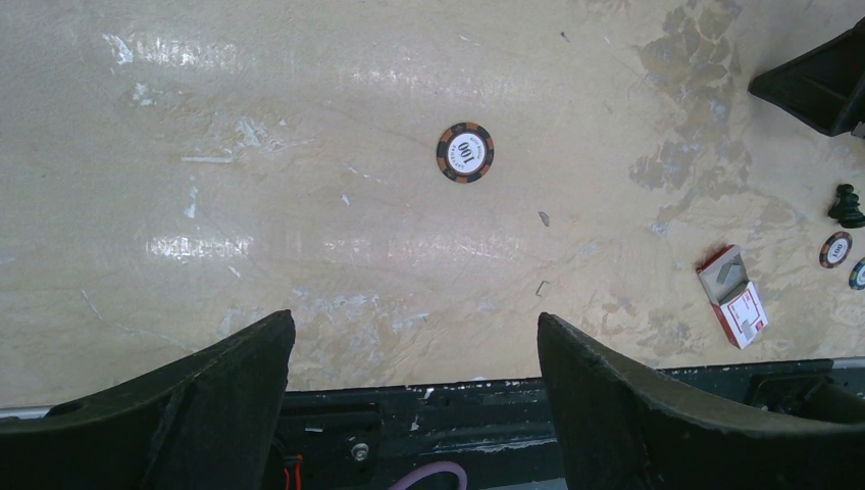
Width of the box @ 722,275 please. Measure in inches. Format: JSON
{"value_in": 1.8}
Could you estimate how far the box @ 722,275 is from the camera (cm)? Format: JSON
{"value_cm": 40.3}
